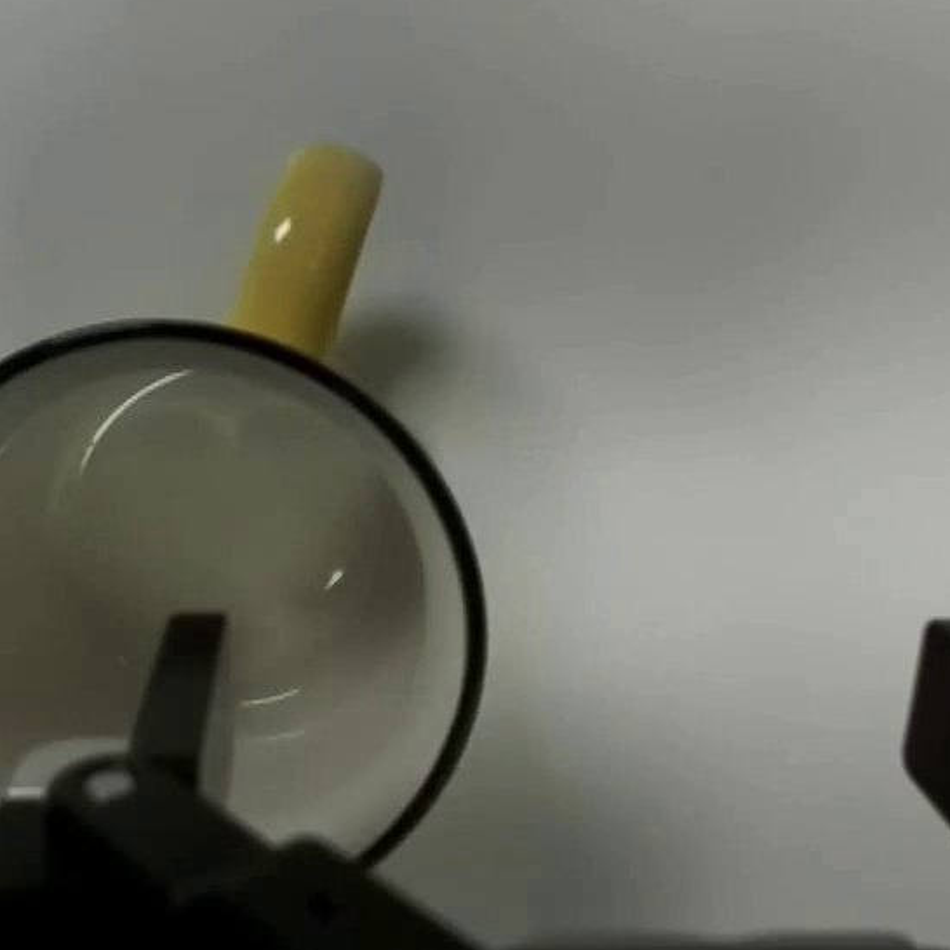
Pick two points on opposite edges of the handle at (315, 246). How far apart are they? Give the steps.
Real span: about 1.6 cm
Edge pixels: (259, 229), (357, 260)
Apparent span = sqrt((357 - 259)^2 + (260 - 229)^2) = 103 px
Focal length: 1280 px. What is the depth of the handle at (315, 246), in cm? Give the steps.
Depth = focal length * real span / apparent span = 1280 * 1.6 / 103 = 19.9 cm
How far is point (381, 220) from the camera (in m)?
0.25
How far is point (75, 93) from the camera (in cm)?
24.9
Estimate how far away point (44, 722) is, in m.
0.23
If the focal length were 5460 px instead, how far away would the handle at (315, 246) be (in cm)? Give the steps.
Depth = focal length * real span / apparent span = 5460 * 1.6 / 103 = 84.8 cm
